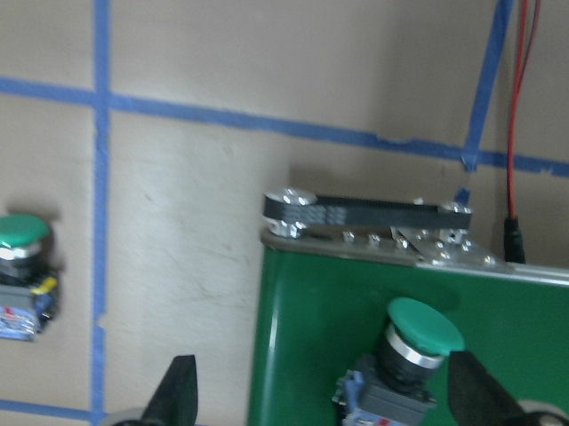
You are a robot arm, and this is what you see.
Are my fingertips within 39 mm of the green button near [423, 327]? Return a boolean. False
